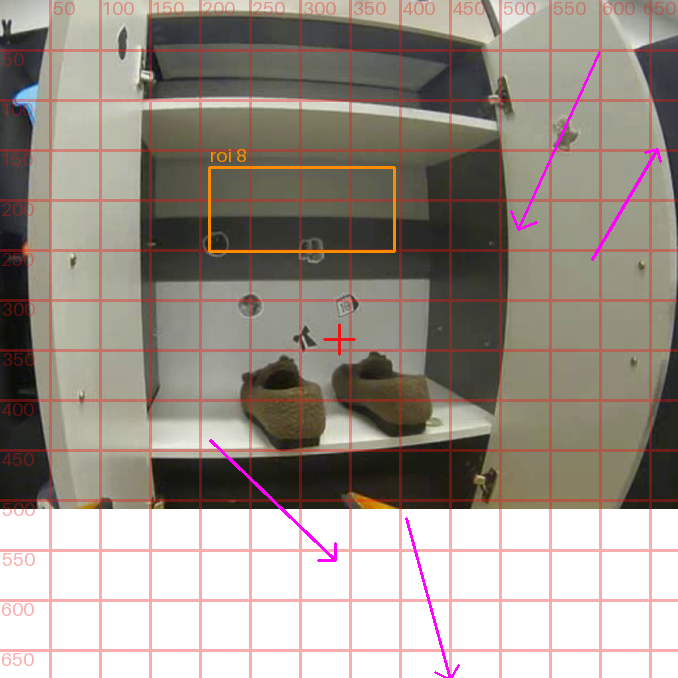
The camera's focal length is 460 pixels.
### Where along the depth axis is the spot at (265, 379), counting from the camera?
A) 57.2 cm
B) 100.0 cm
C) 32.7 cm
A

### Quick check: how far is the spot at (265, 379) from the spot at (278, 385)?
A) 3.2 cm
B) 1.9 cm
B

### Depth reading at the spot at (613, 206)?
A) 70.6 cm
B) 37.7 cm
B

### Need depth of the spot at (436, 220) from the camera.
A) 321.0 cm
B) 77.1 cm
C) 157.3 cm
B

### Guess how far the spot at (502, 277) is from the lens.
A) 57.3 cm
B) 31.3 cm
A

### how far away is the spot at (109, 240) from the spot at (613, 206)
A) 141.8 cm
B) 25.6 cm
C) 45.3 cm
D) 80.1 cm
C

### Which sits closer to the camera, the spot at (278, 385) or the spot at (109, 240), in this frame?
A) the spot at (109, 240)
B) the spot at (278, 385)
A

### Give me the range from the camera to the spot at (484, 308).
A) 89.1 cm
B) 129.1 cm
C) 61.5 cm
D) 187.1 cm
C

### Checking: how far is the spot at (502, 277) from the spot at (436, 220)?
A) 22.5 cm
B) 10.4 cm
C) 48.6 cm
A

